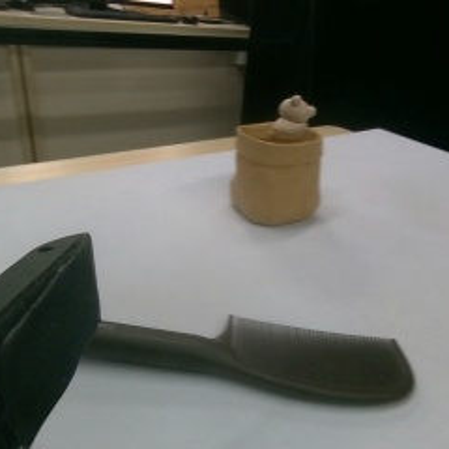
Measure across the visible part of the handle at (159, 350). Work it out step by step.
True size ≈ 1.7 cm
Opposite edges: (158, 365), (162, 331)
Apparent size = √((162 − 158)² + (365 − 331)²) = 34 px
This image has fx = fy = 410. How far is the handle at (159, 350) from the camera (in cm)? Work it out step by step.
Distance from the camera = focal length × true size ÷ apparent size = 410 × 1.7 ÷ 34 = 20.5 cm
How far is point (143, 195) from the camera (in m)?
0.395
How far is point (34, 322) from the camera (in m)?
0.068
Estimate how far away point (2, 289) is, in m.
0.068
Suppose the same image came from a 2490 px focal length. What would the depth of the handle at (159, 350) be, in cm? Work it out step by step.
Distance from the camera = focal length × true size ÷ apparent size = 2490 × 1.7 ÷ 34 = 124.5 cm
